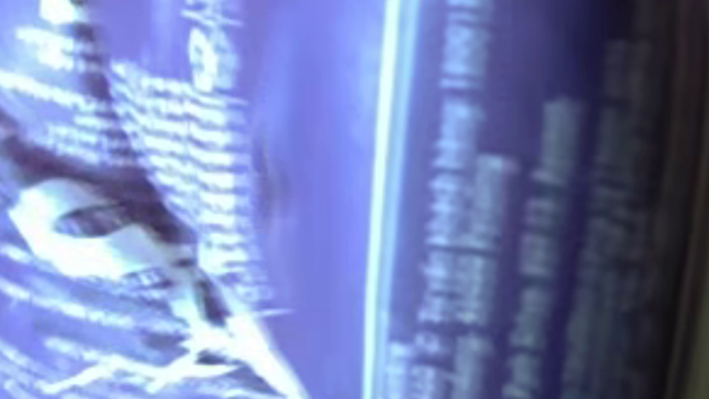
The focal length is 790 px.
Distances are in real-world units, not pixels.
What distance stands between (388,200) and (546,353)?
1.6 centimetres

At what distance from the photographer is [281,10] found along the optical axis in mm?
61

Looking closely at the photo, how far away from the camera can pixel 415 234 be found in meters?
0.06

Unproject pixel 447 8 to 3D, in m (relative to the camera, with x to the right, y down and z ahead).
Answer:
(0.006, -0.012, 0.050)

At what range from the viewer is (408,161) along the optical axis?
0.06 metres

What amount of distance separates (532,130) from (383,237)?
1.4 cm

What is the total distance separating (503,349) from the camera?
0.184 ft

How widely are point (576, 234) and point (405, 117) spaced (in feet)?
0.05

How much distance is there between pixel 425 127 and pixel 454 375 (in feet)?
0.06

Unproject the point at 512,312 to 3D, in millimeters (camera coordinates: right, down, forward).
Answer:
(11, 8, 55)

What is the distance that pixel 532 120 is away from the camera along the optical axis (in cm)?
5.0

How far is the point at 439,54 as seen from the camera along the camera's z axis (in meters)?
0.05

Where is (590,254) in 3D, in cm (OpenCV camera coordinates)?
(1.6, 0.4, 5.2)

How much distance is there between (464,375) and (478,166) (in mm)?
16

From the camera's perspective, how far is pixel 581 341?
55mm

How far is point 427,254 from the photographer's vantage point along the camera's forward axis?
2.21 inches

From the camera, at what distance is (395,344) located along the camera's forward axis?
2.35 inches
